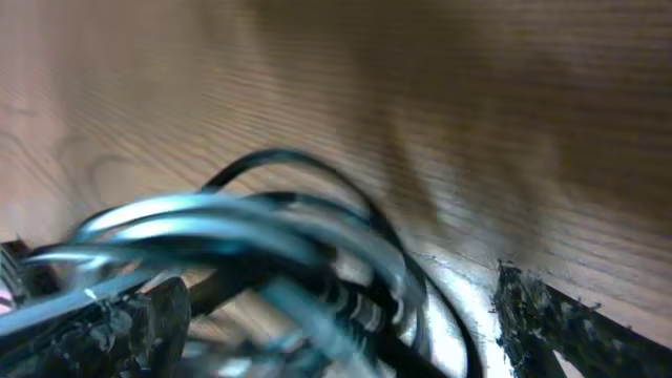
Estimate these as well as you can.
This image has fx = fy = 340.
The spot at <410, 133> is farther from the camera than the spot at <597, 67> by 4 cm.
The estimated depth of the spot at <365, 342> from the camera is 16 cm.
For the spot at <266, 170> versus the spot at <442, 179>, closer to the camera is the spot at <442, 179>.
